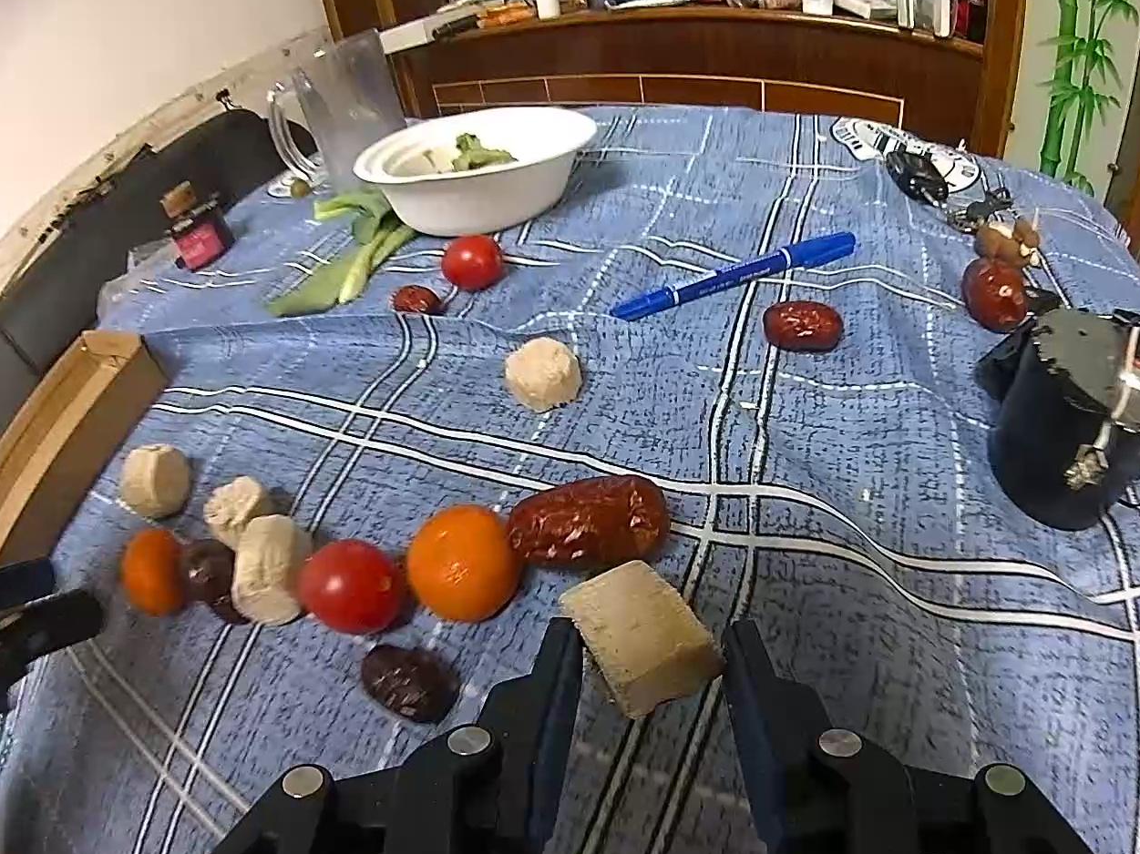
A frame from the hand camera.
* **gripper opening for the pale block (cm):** 2.2
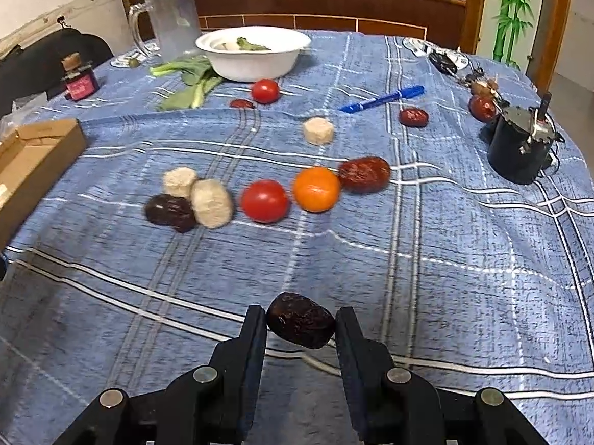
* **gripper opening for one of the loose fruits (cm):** 3.2
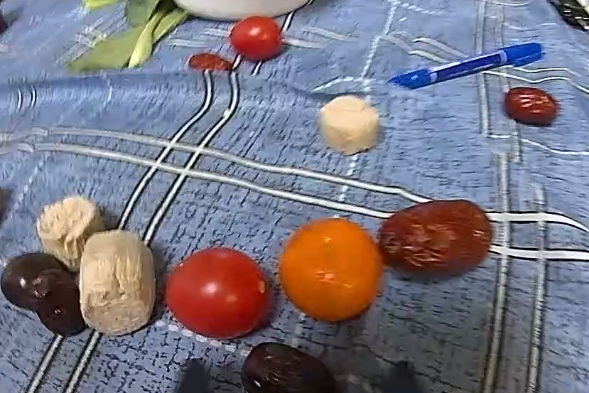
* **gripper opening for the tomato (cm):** 3.4
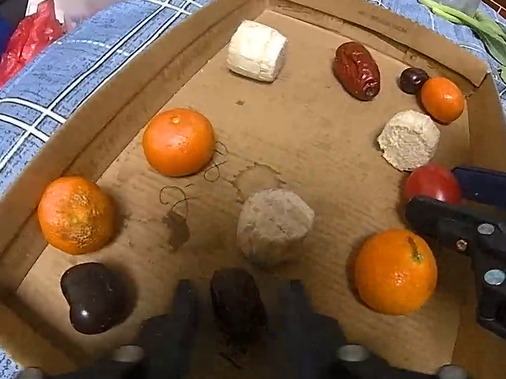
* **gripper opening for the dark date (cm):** 1.7
